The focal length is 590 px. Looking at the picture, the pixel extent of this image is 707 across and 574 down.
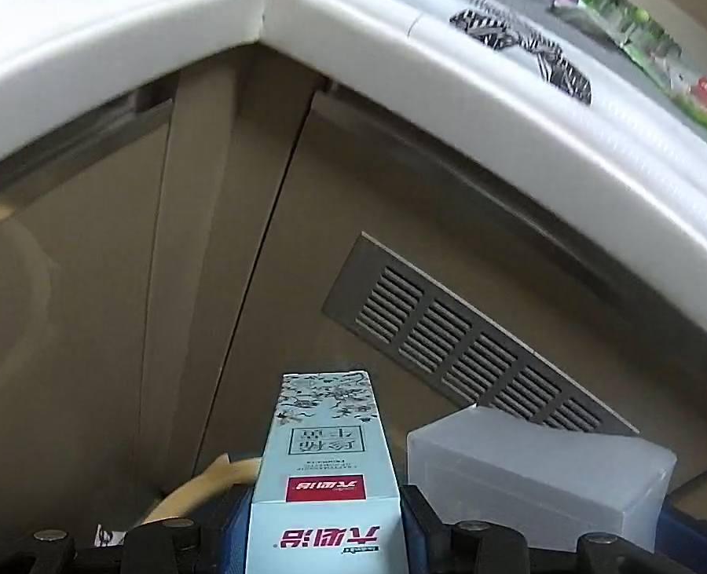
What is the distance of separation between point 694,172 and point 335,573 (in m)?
0.276

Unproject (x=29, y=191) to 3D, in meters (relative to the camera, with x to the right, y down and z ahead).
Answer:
(-0.140, -0.046, 0.228)

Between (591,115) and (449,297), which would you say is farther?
(449,297)

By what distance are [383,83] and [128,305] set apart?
226 mm

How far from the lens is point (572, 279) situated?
318 mm

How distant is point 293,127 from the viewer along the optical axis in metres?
0.356

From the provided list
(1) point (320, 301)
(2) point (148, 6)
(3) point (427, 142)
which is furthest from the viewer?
(1) point (320, 301)

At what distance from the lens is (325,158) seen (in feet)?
1.177

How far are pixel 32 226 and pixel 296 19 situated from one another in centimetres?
16.9

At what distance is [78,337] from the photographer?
34.1cm

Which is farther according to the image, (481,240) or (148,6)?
(481,240)

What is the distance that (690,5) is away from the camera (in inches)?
24.26

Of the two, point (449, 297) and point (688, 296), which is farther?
point (449, 297)

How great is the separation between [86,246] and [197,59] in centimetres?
11.7

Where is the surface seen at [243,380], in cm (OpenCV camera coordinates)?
(-10.0, 8.4, 52.4)

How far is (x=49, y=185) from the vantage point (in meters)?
0.239

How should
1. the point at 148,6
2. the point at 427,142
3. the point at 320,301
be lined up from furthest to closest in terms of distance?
the point at 320,301
the point at 427,142
the point at 148,6

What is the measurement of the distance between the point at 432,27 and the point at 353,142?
0.301 feet

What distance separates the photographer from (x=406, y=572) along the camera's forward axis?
11.3cm

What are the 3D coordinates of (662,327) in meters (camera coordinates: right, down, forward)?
(0.176, 0.018, 0.302)

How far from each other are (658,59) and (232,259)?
414 mm

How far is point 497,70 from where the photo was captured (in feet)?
0.882

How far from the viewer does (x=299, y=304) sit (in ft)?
1.445
